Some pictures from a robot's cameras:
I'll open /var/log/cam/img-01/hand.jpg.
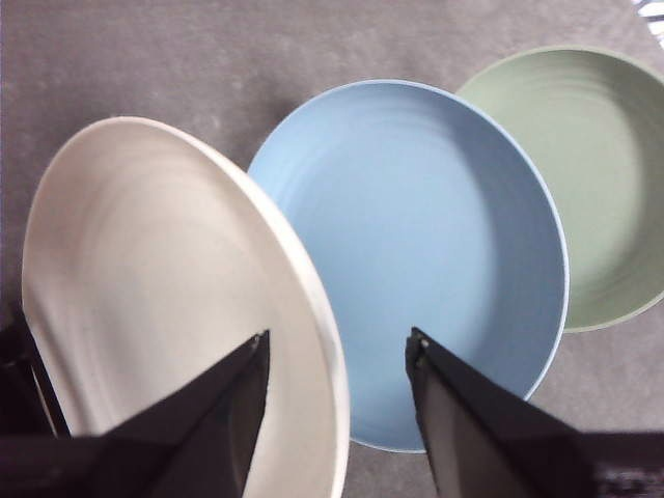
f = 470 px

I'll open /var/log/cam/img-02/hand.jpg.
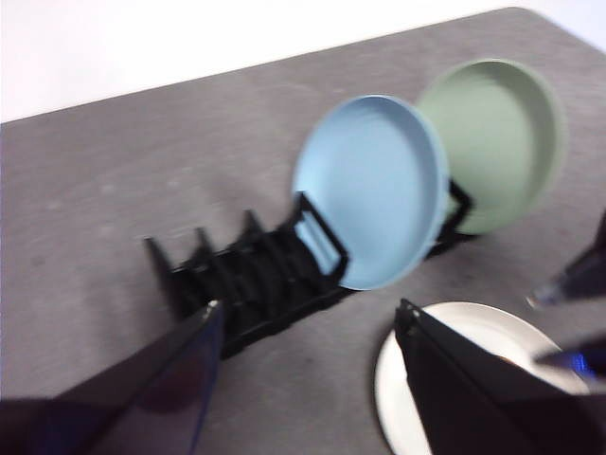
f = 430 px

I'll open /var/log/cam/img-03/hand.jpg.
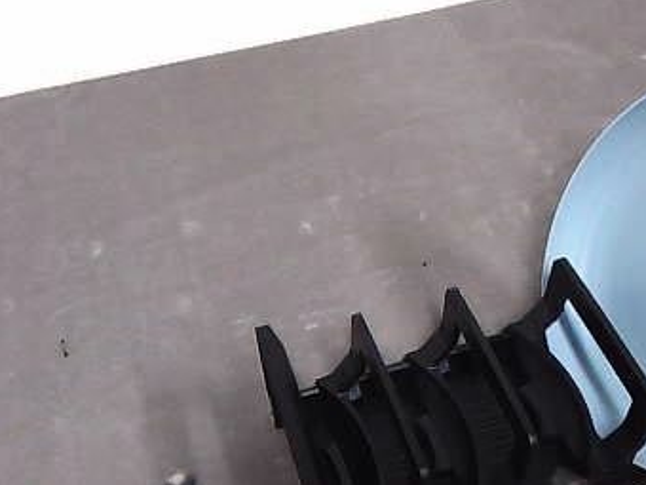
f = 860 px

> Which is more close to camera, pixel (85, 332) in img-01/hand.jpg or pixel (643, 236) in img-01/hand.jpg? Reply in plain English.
Of pixel (85, 332) in img-01/hand.jpg and pixel (643, 236) in img-01/hand.jpg, the shallower in depth is pixel (85, 332) in img-01/hand.jpg.
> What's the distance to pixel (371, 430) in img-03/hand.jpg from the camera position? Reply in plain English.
Pixel (371, 430) in img-03/hand.jpg is at a depth of 46.4 centimetres.
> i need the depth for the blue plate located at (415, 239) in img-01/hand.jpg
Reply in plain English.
The camera sees the blue plate located at (415, 239) in img-01/hand.jpg at a depth of 26.8 centimetres.
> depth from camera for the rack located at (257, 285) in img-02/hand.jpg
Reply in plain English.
The camera sees the rack located at (257, 285) in img-02/hand.jpg at a depth of 47.0 centimetres.
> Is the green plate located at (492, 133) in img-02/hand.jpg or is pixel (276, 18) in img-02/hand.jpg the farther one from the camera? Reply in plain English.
Of the pair the green plate located at (492, 133) in img-02/hand.jpg and pixel (276, 18) in img-02/hand.jpg, the one farther out is pixel (276, 18) in img-02/hand.jpg.
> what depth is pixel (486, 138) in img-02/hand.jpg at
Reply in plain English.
From the lens, pixel (486, 138) in img-02/hand.jpg is about 51.2 centimetres away.
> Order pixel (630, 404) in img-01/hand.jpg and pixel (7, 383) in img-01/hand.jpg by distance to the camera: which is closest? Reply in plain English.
Of the two, pixel (630, 404) in img-01/hand.jpg and pixel (7, 383) in img-01/hand.jpg, the one nearest the camera is pixel (7, 383) in img-01/hand.jpg.
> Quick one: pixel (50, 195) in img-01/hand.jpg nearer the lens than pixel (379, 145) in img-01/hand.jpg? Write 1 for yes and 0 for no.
1
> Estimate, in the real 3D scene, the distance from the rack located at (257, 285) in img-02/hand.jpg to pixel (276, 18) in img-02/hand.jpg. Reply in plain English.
The actual distance between the rack located at (257, 285) in img-02/hand.jpg and pixel (276, 18) in img-02/hand.jpg is close to 52.0 centimetres.
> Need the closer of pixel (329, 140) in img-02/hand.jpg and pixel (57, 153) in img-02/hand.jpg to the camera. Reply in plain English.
Between pixel (329, 140) in img-02/hand.jpg and pixel (57, 153) in img-02/hand.jpg, the one more in the foreground is pixel (329, 140) in img-02/hand.jpg.
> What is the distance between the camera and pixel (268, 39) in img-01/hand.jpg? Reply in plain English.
Relative to the camera, pixel (268, 39) in img-01/hand.jpg sits at a depth of 43.0 centimetres.
